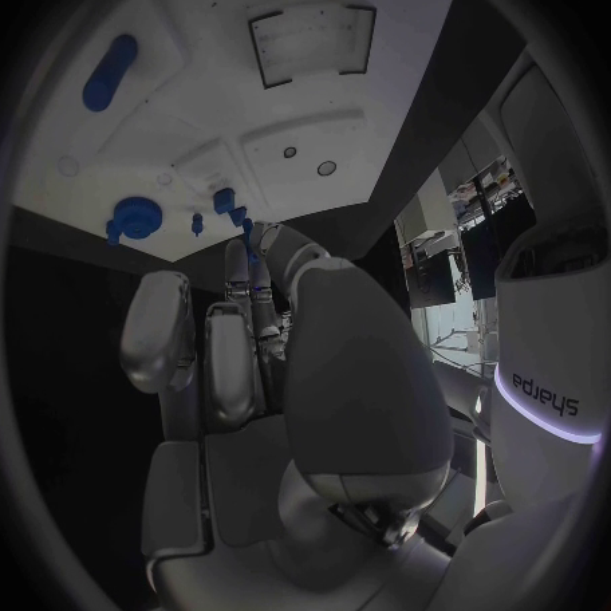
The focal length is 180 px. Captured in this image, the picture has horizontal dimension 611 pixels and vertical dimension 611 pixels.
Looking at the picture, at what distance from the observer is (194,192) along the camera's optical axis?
0.16 m

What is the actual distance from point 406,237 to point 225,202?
1.67 m

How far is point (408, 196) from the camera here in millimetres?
290

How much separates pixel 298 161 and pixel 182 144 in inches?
4.42

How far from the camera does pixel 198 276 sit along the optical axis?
1.366 feet

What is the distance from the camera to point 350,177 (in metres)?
0.21

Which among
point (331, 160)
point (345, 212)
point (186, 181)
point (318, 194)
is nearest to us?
point (186, 181)

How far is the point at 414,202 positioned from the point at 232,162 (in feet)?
5.17

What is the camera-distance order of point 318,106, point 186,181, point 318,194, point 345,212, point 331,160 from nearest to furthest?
point 318,106, point 186,181, point 331,160, point 318,194, point 345,212

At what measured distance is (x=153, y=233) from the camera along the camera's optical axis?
0.20 m

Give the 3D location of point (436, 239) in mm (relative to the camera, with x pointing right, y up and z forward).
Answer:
(1273, 515, 1453)

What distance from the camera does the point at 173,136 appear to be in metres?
0.09

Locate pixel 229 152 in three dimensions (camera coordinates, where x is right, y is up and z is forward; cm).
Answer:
(-6.7, 11.2, 13.2)

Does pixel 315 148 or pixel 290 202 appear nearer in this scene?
pixel 315 148

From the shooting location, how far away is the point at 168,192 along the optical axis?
0.14 metres

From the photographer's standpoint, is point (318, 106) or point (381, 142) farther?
point (381, 142)

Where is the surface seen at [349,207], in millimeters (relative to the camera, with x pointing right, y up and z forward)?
(77, 138, 293)

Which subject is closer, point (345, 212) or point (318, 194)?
point (318, 194)

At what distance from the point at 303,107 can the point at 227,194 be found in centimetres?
10.7

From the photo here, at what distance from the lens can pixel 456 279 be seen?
106.21 inches

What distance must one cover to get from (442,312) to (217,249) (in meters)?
4.17

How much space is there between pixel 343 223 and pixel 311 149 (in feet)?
0.70

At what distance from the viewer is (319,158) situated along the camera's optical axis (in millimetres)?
168
